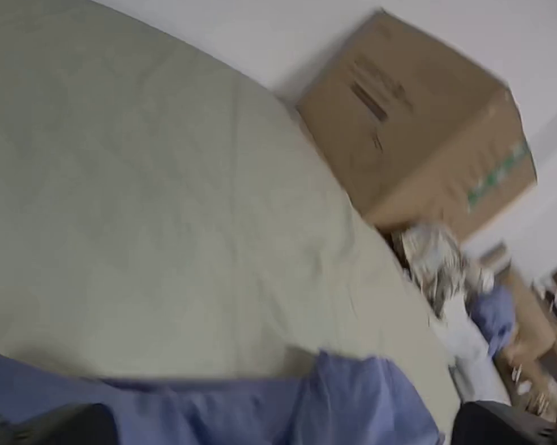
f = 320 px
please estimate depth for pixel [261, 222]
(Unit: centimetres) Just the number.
45.8
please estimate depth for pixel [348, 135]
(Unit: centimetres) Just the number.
91.4
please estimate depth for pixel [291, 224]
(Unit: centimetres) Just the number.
51.2
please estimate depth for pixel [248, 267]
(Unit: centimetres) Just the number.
37.1
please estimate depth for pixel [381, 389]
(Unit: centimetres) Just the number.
28.5
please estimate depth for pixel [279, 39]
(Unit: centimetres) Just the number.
96.7
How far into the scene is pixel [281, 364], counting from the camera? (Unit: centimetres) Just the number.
30.1
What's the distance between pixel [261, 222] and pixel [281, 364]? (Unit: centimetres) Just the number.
21.4
